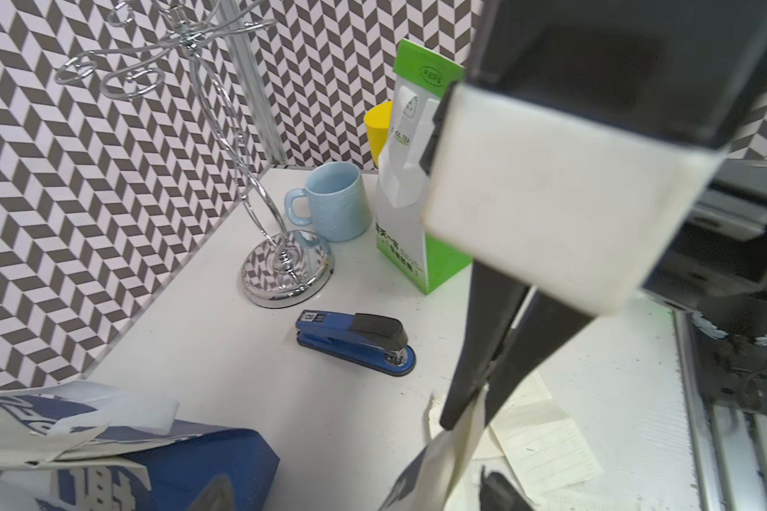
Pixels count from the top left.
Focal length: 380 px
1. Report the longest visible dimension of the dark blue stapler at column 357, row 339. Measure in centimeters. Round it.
15 centimeters
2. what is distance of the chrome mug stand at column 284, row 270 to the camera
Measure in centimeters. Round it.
59 centimeters
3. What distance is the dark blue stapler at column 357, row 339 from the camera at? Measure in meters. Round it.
0.45 meters
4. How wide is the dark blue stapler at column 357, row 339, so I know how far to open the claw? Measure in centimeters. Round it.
6 centimeters
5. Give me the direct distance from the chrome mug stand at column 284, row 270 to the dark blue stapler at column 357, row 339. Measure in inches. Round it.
8 inches
